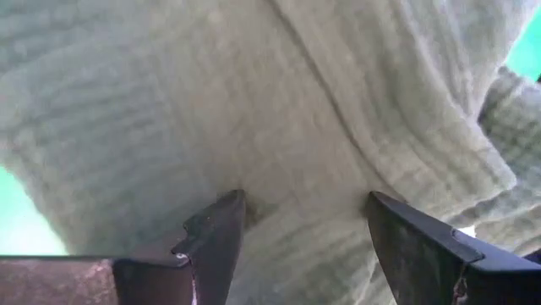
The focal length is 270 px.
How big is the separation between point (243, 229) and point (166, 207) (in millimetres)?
28

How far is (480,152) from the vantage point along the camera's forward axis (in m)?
0.095

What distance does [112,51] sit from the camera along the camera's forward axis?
0.087 m

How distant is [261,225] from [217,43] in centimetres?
6.7

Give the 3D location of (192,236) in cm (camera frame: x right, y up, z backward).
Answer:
(-2.0, -2.0, -6.7)

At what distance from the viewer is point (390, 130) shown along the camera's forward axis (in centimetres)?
9.7

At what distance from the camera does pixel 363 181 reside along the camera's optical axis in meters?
0.103

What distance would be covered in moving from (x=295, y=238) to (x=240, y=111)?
5.2 cm

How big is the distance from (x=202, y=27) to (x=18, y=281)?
81 millimetres

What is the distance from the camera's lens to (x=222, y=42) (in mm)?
93

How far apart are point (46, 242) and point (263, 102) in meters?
0.098

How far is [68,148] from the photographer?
3.37 inches

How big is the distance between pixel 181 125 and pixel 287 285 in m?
0.072

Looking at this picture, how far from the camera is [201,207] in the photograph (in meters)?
0.102

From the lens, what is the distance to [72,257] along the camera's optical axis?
0.120 feet

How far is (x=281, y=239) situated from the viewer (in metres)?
0.104

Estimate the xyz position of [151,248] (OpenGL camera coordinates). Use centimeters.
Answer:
(-2.8, -2.1, -6.2)

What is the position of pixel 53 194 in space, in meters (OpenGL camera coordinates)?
(-0.069, -0.012, -0.085)
